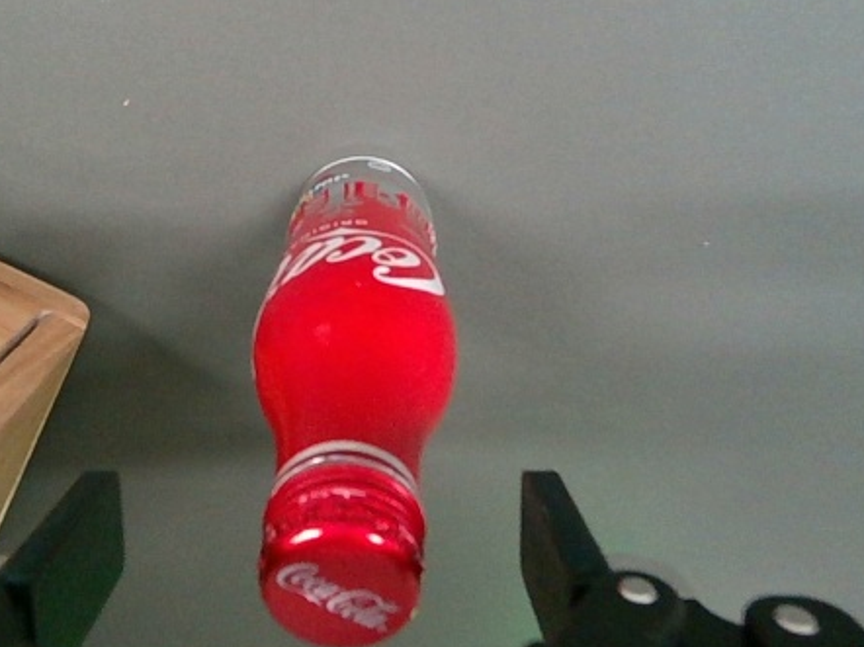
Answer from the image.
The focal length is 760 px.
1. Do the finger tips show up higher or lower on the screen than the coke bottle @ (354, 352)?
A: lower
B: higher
A: lower
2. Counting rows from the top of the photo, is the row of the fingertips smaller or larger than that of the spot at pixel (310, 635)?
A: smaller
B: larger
A: smaller
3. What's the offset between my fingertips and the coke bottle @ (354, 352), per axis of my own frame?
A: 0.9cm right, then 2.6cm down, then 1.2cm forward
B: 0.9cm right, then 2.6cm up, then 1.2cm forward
B: 0.9cm right, then 2.6cm up, then 1.2cm forward
